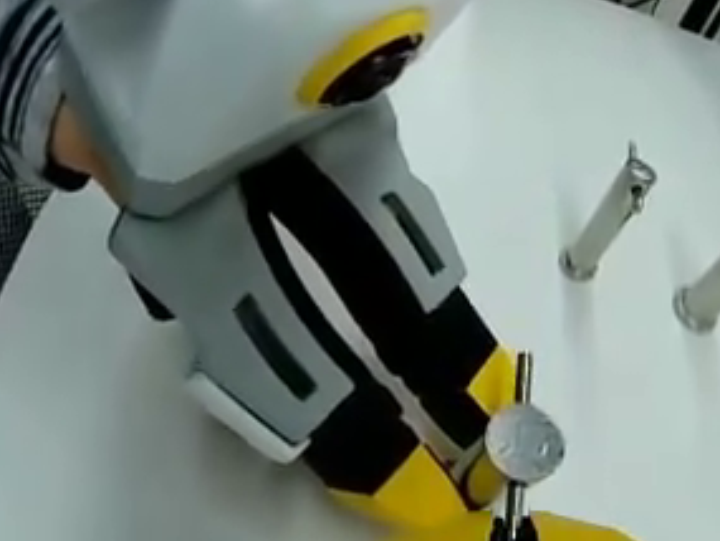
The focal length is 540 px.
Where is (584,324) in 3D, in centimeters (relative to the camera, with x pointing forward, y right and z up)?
(20.9, 9.3, -2.3)

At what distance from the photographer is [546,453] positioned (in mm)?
111

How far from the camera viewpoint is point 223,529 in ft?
0.499

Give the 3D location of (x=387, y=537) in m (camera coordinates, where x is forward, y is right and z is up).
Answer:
(0.155, 0.005, -0.084)

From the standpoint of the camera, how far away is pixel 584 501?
0.536ft

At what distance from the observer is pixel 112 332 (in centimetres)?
18.8

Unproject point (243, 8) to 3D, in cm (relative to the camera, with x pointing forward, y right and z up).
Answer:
(6.4, -1.7, 3.4)

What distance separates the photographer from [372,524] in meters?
0.157

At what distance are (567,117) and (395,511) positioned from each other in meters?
0.257

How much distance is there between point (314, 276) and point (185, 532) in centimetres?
10.7

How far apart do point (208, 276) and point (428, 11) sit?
0.069m

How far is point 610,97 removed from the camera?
1.042 feet

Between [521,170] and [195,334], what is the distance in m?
0.200

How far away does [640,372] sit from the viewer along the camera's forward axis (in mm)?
196

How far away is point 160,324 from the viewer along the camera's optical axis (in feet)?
0.629

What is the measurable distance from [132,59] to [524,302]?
178mm

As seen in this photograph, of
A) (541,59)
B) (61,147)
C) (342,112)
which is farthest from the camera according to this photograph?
(541,59)

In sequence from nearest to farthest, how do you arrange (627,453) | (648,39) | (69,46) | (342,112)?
(69,46) < (342,112) < (627,453) < (648,39)

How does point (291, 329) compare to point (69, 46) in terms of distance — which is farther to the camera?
point (291, 329)

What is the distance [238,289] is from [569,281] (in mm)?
158

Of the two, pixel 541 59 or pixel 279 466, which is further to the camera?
pixel 541 59

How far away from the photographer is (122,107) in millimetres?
81

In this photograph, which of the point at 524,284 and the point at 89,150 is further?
the point at 524,284
